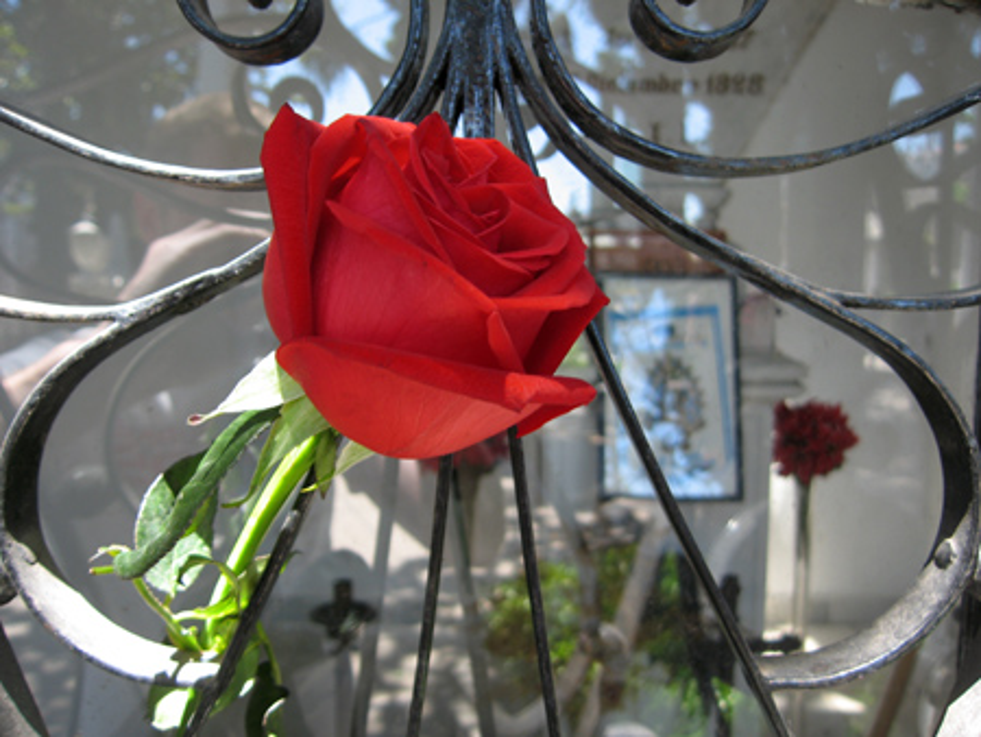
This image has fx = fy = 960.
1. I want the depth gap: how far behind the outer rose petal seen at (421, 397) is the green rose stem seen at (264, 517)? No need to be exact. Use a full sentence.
Subtracting the depth of the outer rose petal seen at (421, 397) from that of the green rose stem seen at (264, 517) gives 7 cm.
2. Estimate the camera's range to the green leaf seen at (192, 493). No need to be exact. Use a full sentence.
Seen from the camera, the green leaf seen at (192, 493) lies at a depth of 21 cm.
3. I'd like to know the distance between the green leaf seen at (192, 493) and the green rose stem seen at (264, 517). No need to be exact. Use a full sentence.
The straight-line distance between the green leaf seen at (192, 493) and the green rose stem seen at (264, 517) is 3 cm.
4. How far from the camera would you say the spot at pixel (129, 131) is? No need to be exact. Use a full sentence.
In this image, the depth of the spot at pixel (129, 131) is roughly 36 cm.
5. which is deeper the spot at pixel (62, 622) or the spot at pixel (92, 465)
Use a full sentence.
Of the two, the spot at pixel (62, 622) and the spot at pixel (92, 465), the farther is the spot at pixel (92, 465).
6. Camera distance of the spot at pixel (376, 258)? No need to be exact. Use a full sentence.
The distance from the camera to the spot at pixel (376, 258) is 18 cm.
